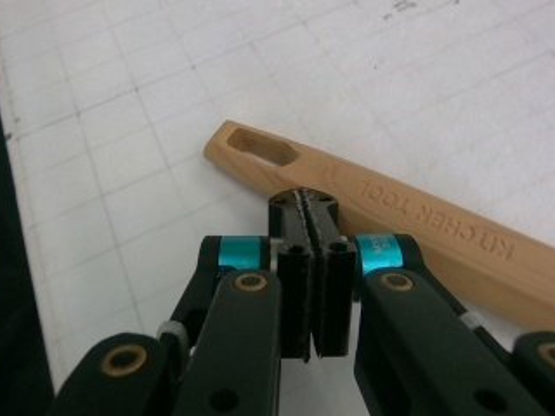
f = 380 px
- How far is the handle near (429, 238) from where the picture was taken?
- Roughly 3.7 inches.
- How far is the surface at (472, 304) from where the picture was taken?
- Roughly 3.6 inches.
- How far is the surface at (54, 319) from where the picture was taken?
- Roughly 4.2 inches.
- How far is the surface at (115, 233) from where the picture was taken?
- Roughly 4.7 inches.
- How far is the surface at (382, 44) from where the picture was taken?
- Roughly 5.8 inches.
